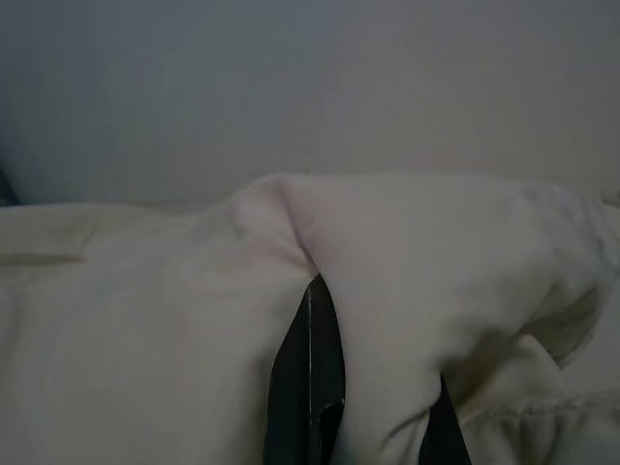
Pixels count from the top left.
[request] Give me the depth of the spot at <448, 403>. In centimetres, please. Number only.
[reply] 6.4
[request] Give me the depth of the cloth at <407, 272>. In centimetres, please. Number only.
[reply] 8.6
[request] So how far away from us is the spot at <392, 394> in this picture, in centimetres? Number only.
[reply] 6.4
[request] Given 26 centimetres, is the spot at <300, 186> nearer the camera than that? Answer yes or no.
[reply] Yes
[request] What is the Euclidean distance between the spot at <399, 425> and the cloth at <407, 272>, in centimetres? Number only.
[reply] 3.3
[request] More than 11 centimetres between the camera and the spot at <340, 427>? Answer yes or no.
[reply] No
